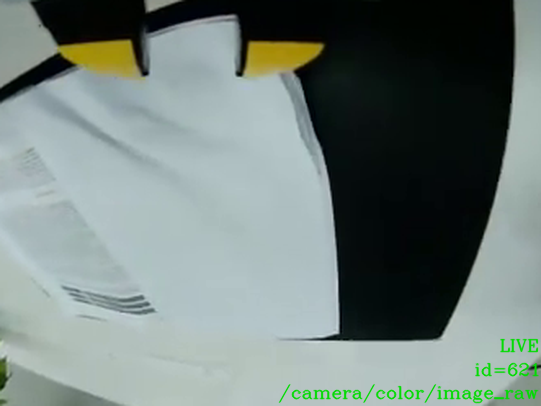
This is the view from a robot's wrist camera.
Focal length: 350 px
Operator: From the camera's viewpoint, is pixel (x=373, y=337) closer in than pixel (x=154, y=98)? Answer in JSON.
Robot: {"answer": false}
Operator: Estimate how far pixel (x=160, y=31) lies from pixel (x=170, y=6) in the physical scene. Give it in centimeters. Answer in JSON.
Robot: {"answer_cm": 1.4}
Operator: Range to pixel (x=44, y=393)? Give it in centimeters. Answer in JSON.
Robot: {"answer_cm": 212.6}
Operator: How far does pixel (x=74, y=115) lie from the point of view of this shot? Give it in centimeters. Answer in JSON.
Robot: {"answer_cm": 18.1}
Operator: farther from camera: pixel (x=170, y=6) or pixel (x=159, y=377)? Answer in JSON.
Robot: {"answer": "pixel (x=159, y=377)"}
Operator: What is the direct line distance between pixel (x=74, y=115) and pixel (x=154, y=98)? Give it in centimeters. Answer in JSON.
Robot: {"answer_cm": 5.7}
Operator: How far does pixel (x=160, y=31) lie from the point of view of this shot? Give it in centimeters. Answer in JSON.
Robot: {"answer_cm": 14.8}
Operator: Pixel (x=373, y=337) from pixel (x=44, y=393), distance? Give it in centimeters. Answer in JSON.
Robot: {"answer_cm": 305.2}
